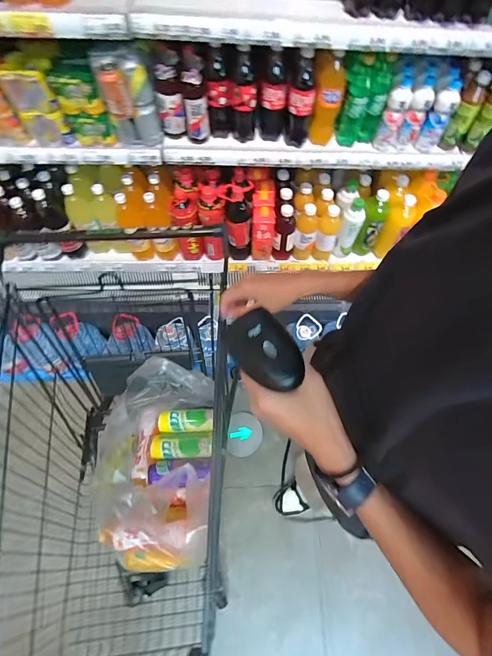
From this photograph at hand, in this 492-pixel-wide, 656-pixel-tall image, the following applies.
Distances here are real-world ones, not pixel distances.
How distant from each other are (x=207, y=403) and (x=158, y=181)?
0.73 metres

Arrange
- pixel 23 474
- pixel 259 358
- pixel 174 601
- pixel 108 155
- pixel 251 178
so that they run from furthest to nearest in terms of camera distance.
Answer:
pixel 251 178
pixel 108 155
pixel 174 601
pixel 23 474
pixel 259 358

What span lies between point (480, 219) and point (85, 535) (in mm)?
1063

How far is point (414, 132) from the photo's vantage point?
36.06 inches

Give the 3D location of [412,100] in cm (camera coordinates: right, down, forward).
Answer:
(44.6, -60.8, 84.3)

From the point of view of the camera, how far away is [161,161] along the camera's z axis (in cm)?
101.0

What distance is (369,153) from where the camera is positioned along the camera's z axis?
38.69 inches

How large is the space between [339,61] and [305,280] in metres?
0.65

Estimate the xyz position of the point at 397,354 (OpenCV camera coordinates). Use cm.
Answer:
(14.8, 2.5, 32.0)

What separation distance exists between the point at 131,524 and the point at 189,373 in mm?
346

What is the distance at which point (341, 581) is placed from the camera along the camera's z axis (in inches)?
48.38

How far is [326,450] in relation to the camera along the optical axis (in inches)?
13.90

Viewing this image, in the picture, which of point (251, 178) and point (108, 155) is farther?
point (251, 178)

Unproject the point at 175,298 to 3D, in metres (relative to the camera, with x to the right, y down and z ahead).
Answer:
(-0.276, -0.121, 1.364)

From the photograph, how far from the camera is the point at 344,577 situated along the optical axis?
123.4cm

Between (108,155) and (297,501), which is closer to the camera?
(108,155)

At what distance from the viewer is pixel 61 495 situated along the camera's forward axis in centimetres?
85.2

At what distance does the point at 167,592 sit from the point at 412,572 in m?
0.71

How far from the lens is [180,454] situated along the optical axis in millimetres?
907

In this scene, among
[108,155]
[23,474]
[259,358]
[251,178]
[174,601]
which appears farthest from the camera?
[251,178]

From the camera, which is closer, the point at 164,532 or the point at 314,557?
the point at 164,532

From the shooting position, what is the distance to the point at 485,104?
2.739 ft

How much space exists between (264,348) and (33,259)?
127.3 cm
